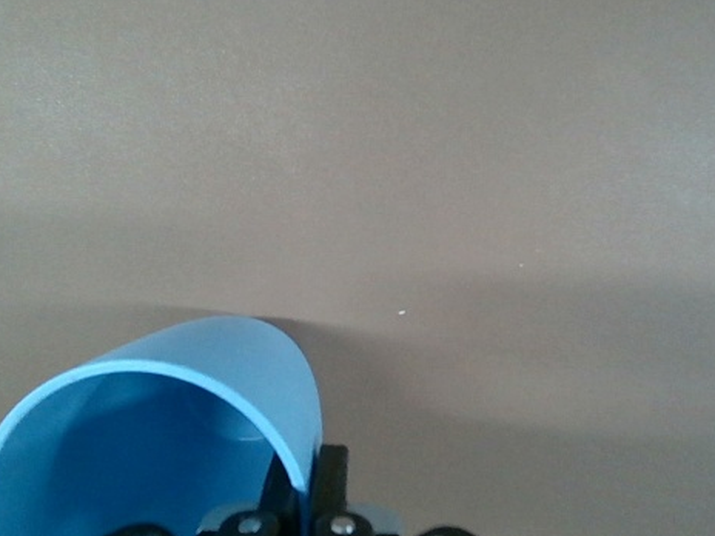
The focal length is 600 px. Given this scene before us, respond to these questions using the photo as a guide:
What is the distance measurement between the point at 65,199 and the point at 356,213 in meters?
0.12

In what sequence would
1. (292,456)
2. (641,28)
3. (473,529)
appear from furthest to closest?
1. (473,529)
2. (641,28)
3. (292,456)

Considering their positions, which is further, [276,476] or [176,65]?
[176,65]

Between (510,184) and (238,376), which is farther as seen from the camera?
(510,184)

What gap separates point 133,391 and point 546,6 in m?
0.20

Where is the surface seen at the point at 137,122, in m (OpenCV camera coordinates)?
(-0.085, -0.056, 0.228)

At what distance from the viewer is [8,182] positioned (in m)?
0.23

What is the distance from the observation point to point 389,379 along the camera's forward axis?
23.7 cm

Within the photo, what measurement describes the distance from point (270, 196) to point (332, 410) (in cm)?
8.8

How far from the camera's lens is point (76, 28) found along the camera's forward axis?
8.86 inches

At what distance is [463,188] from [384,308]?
0.06 meters

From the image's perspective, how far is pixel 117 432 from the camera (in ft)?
0.62

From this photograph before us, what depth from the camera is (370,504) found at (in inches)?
9.47

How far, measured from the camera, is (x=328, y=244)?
0.758 feet

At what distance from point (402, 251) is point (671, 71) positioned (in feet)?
0.39

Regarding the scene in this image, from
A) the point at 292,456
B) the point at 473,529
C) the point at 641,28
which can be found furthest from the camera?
the point at 473,529

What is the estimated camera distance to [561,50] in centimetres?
21.9

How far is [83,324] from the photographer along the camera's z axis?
0.24 metres

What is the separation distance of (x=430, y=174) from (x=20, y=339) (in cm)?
17.8

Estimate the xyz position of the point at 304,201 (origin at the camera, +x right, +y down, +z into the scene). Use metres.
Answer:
(-0.020, -0.026, 0.229)

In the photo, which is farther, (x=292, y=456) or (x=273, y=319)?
(x=273, y=319)

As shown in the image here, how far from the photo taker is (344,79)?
8.79 inches

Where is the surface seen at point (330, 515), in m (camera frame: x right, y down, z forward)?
(-0.005, 0.050, 0.121)
